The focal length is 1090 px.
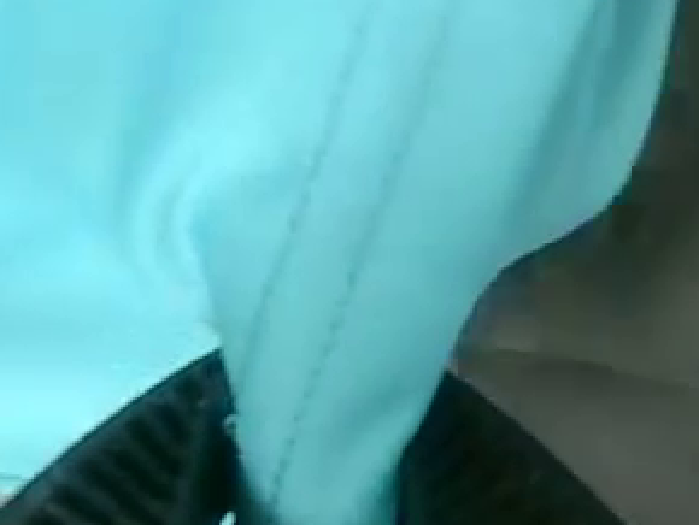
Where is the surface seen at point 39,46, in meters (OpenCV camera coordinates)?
(-0.047, -0.033, 0.165)

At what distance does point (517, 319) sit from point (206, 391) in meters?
0.09

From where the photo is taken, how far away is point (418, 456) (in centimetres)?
11.4

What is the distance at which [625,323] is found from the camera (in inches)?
7.81

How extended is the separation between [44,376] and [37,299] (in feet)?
0.04

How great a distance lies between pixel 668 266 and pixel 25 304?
11.1cm

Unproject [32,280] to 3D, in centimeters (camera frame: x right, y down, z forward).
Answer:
(-5.2, 0.3, 18.1)

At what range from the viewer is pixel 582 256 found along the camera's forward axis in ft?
0.64

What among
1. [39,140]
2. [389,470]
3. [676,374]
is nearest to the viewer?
[389,470]

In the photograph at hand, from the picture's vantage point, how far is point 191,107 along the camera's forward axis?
15.9cm

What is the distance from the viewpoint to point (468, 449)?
0.12 metres

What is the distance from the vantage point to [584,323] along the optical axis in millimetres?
199

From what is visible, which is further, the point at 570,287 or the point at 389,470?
the point at 570,287

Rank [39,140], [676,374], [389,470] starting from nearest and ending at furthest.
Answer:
[389,470], [39,140], [676,374]

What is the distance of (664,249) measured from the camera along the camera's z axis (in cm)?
19.2

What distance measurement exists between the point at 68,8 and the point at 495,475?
97mm

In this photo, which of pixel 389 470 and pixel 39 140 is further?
pixel 39 140

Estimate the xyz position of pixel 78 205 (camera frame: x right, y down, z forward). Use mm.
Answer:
(-43, -9, 173)

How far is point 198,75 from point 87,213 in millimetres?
32

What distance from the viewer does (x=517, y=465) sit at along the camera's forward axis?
111mm

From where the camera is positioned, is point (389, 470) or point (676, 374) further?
point (676, 374)

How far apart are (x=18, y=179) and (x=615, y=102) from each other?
3.67 inches

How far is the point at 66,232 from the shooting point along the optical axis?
0.18m
